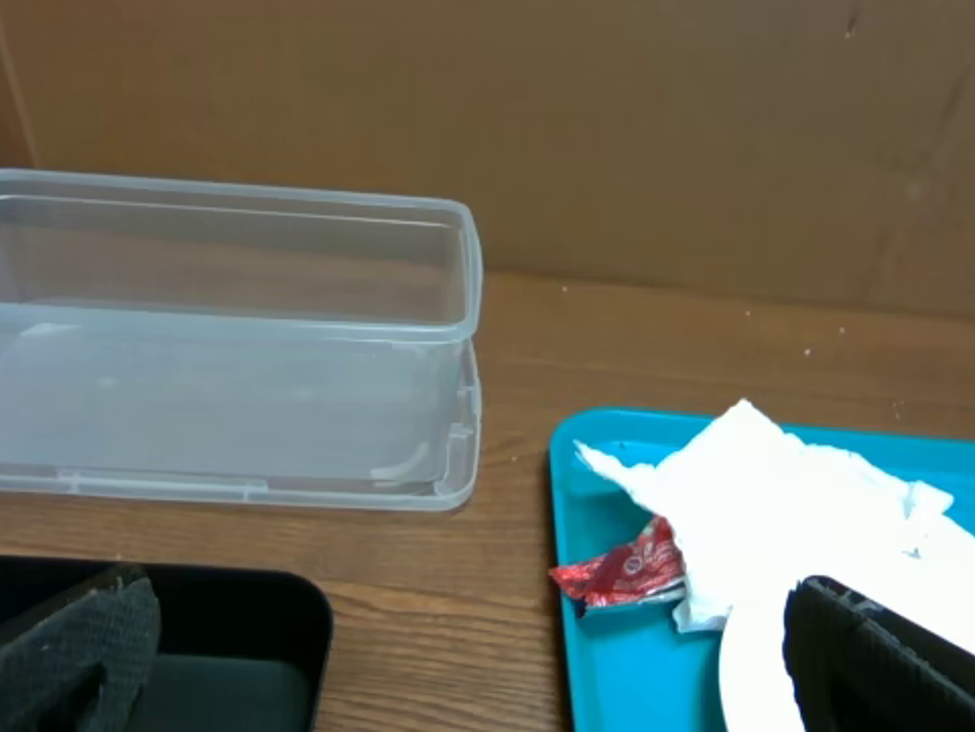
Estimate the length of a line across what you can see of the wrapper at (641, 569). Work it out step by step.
Physical span: about 5.1 cm
Edges: (575, 604), (678, 551)
Span in pixels = sqrt((678 - 575)^2 + (604 - 551)^2) = 116 px
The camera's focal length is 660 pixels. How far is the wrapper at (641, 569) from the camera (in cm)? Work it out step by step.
Depth = focal length * physical span / span in pixels = 660 * 5.1 / 116 = 29.0 cm
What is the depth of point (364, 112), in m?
0.57
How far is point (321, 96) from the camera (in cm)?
56.5
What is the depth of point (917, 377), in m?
0.51
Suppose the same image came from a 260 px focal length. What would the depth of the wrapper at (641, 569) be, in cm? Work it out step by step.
Depth = focal length * physical span / span in pixels = 260 * 5.1 / 116 = 11.4 cm
